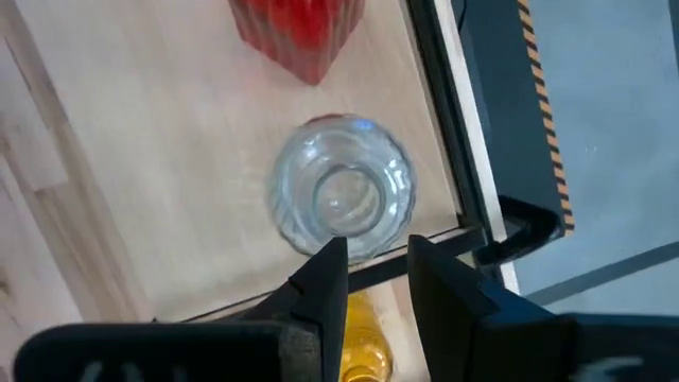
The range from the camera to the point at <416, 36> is 34 cm.
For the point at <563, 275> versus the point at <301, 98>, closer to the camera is the point at <301, 98>.
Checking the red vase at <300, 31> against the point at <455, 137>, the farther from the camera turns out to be the point at <455, 137>.
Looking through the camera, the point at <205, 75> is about 19 cm away.
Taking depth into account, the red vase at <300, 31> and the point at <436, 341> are 12 cm apart.
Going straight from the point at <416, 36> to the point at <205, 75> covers 23 cm.
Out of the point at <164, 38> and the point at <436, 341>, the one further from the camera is the point at <164, 38>.
